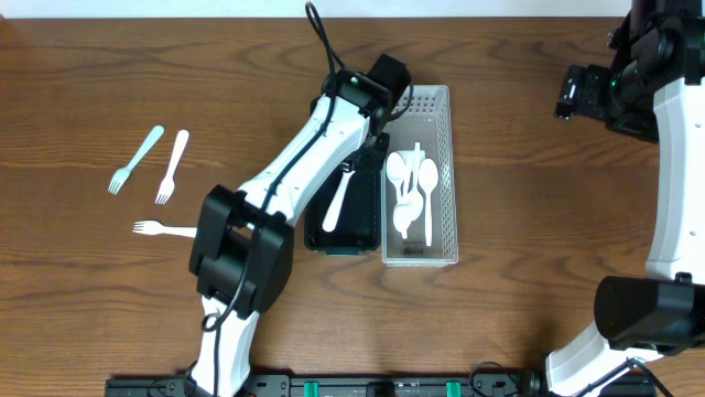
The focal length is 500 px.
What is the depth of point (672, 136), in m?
0.454
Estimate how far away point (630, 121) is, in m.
0.616
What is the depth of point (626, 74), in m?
0.546
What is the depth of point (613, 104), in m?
0.589
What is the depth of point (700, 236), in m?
0.422
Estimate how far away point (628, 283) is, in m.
0.464
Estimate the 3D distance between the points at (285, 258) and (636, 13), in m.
0.454
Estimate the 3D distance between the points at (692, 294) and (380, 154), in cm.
45.6
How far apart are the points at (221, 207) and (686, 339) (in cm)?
45.7
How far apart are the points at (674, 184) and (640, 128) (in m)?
0.195
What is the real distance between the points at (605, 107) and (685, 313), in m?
0.283
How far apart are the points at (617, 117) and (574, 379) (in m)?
0.324
